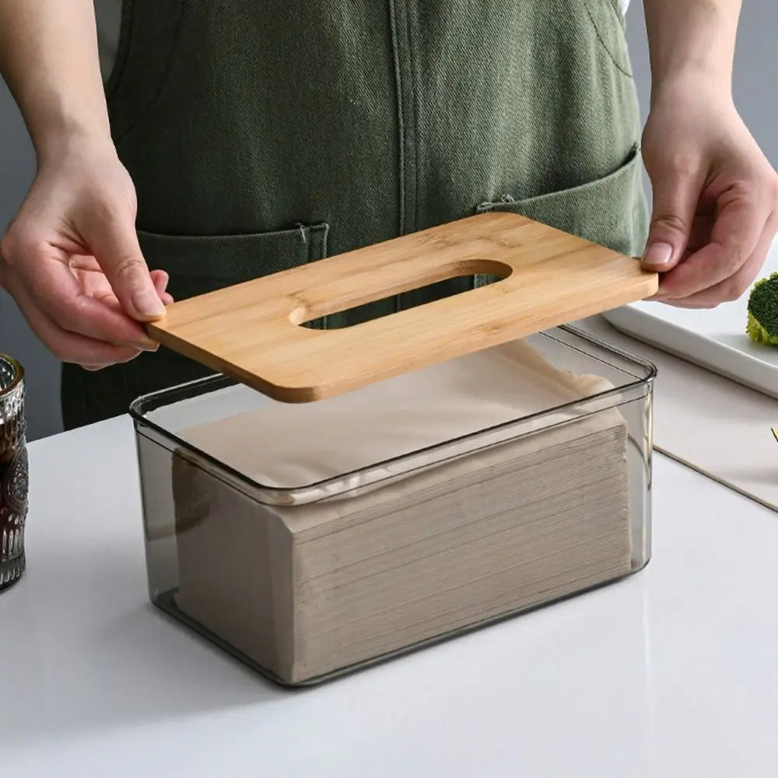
### Range to the tissue box located at x=396, y=502?
about 91.2 cm

### Estimate the camera's range to the wooden lid located at x=401, y=337.
about 91.4 cm

### Now find how far the tissue box located at x=396, y=502 is from the wooden lid located at x=401, y=337.
about 6.9 cm

### How far off is the spot at pixel x=232, y=499 from whoever took this picture?
about 91.4 cm

### Please report the distance between the lens and the spot at pixel x=632, y=623.
about 95.9 cm

